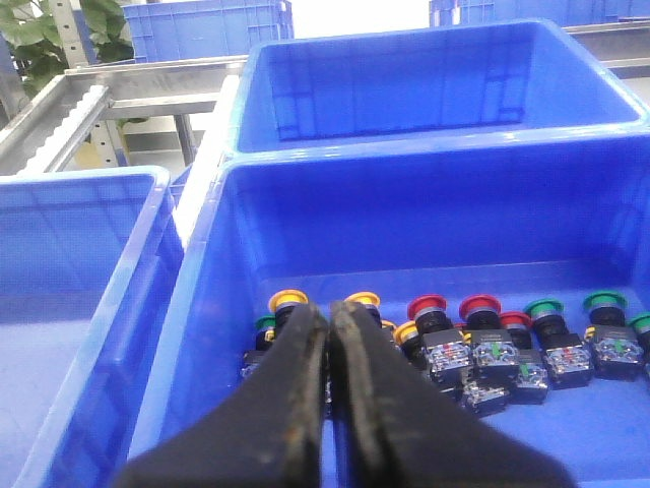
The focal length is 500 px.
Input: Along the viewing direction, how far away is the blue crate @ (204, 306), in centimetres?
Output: About 37.6 centimetres from the camera.
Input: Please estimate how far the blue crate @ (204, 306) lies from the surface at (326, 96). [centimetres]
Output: approx 48.6 centimetres
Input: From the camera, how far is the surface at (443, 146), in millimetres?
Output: Around 470 millimetres.
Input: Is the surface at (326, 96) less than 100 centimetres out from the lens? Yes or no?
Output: yes
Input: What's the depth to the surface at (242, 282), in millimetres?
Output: Estimated at 496 millimetres.
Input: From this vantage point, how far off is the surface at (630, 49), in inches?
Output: About 42.0 inches.
